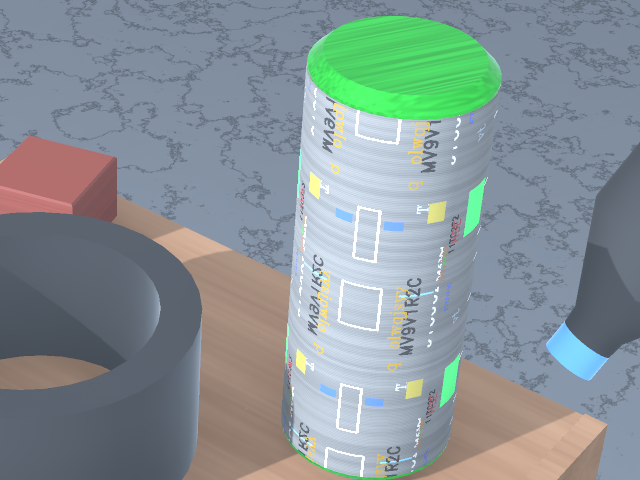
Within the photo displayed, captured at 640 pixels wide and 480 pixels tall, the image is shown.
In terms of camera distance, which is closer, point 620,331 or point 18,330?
point 18,330

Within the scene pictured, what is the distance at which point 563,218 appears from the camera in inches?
108.49

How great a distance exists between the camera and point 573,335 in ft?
2.912

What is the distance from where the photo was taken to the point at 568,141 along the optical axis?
9.712ft

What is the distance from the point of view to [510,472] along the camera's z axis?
1.722 feet

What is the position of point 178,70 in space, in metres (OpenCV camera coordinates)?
(-0.255, -0.306, 3.075)

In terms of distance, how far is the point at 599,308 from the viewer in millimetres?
874

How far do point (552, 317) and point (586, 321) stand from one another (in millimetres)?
1661

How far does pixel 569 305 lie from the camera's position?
8.393 ft

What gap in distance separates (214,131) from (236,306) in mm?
2335

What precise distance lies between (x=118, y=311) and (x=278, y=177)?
7.435ft

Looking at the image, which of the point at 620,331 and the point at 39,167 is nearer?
the point at 39,167

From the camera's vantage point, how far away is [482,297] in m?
2.560

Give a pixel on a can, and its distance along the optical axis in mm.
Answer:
(385, 242), 463 mm

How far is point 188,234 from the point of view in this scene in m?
0.620

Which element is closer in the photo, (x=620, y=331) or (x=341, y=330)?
(x=341, y=330)

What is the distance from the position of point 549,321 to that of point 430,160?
6.889 ft

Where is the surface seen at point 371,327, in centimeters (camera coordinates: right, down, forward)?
(1.4, 2.5, 48.0)
